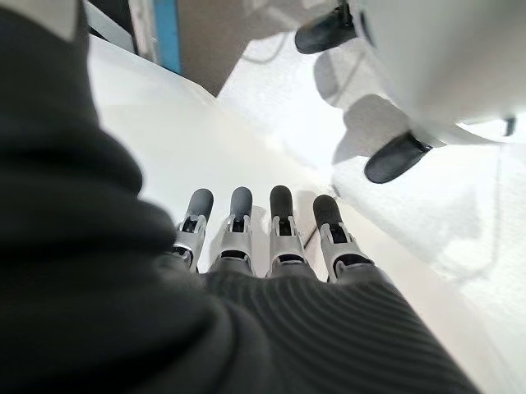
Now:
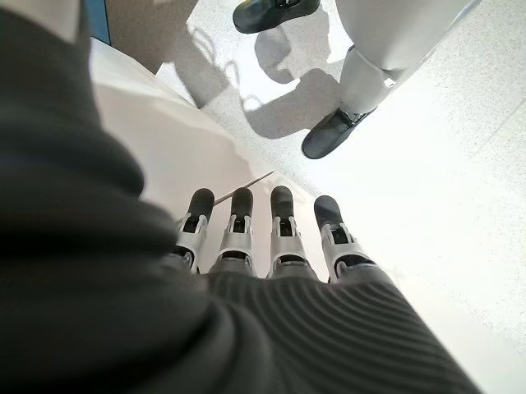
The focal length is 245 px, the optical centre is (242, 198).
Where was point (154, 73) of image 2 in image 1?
[215, 96]
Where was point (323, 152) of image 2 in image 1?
[389, 176]
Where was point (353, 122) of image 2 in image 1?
[428, 147]
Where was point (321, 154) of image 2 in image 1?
[387, 178]
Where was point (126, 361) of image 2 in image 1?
on the gripper
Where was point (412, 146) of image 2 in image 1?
[501, 176]
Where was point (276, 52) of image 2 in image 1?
[340, 72]
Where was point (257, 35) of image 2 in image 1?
[320, 55]
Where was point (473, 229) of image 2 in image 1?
out of view
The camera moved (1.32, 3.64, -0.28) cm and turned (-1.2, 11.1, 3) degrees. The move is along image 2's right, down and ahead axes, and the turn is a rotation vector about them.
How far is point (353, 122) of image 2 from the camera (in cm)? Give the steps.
Match in image 1: (428, 147)
Lens distortion: small
With the camera's turn undone = (428, 147) rotated by (1.2, -11.1, -3) degrees = (360, 140)
Disparity in y = 140 - 122 = 18 px
Pixels from centre = 140 - 198 = -58 px
Depth = (focal length * move down - pixels from centre * move ahead) / disparity = (245 * 3.64 - (-58) * (-0.28)) / 18 = (891.8 - 16.24) / 18 = 875.56 / 18 = 48.6 cm
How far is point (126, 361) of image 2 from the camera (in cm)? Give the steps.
Match in image 1: it moves with the camera, so can't triangulate
Estimated depth ~ 4.5 cm
